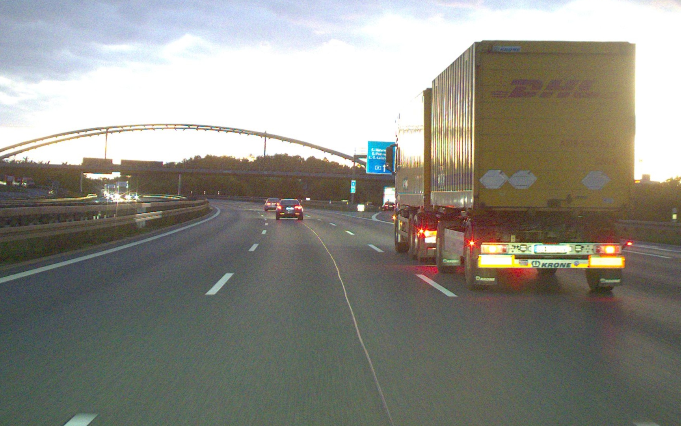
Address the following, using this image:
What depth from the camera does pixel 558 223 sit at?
2153cm

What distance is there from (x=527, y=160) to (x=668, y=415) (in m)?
11.0

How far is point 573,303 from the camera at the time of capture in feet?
62.4

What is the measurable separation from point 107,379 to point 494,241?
34.3 feet

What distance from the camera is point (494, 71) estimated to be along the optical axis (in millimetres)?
20304

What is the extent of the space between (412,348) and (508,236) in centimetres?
721

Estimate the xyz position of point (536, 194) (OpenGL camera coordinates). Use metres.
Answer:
(2.91, 0.28, -20.07)

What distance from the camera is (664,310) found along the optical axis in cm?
1806

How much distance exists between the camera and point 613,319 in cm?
1675

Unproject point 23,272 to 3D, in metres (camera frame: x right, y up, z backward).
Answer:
(-5.83, -1.08, -24.79)

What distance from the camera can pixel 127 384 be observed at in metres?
10.7

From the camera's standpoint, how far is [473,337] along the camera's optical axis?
14.4 meters

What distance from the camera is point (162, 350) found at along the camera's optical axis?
1302 centimetres

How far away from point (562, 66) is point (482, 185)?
2.62 metres

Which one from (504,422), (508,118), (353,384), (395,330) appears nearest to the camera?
(504,422)

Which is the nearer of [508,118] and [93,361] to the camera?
[93,361]

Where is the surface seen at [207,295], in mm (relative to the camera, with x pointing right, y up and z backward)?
(-2005, -1225, -20298)

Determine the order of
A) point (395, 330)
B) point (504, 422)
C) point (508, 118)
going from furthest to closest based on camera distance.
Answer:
1. point (508, 118)
2. point (395, 330)
3. point (504, 422)

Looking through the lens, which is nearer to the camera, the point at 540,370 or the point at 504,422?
the point at 504,422

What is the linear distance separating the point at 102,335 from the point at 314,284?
870cm

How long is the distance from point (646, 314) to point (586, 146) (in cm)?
354

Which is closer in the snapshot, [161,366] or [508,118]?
[161,366]

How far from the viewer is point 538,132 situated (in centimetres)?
2001
